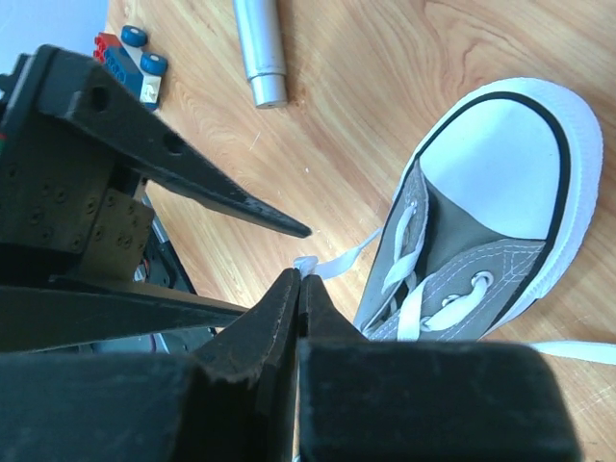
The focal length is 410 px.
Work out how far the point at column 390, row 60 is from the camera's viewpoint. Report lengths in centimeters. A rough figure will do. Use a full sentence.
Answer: The point at column 390, row 60 appears at a camera distance of 25 cm.
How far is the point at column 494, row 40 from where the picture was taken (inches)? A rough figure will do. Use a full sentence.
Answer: The point at column 494, row 40 sits 8 in from the camera.
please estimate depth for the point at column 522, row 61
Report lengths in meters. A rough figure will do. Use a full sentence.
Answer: The distance from the camera to the point at column 522, row 61 is 0.20 m.
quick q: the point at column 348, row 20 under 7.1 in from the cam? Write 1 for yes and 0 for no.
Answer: 0
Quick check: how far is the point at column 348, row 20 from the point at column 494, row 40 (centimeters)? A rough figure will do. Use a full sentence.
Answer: As the crow flies, the point at column 348, row 20 to the point at column 494, row 40 is 10 cm.
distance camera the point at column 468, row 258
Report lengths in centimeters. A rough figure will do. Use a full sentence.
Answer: The depth of the point at column 468, row 258 is 18 cm.
